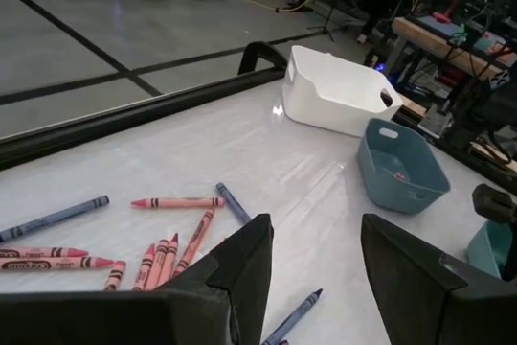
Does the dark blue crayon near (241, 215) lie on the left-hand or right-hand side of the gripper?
Left
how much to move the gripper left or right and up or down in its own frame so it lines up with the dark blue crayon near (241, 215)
Left 6.0 cm, down 9.7 cm
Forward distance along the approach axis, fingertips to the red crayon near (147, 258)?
12.3 cm
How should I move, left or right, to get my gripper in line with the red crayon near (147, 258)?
Left
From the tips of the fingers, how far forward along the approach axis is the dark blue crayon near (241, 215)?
19.9 cm
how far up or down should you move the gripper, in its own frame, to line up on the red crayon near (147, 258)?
Down 9.8 cm
